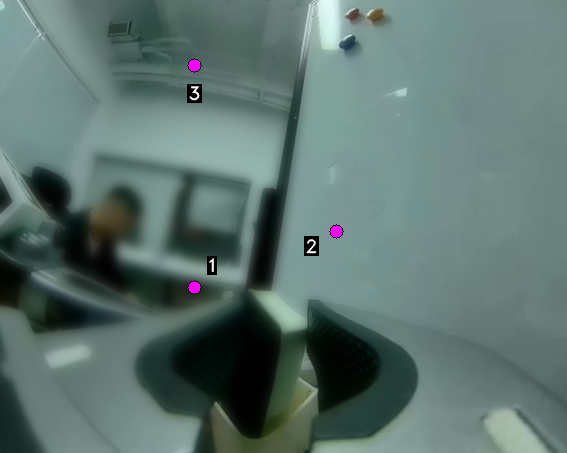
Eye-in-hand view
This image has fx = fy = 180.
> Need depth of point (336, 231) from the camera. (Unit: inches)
Maybe 6.9 in.
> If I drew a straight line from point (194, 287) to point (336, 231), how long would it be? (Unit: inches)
~97.7 in
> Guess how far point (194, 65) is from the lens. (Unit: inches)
62.2 in, roughly.
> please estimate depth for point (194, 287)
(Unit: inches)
It's 86.8 in away.
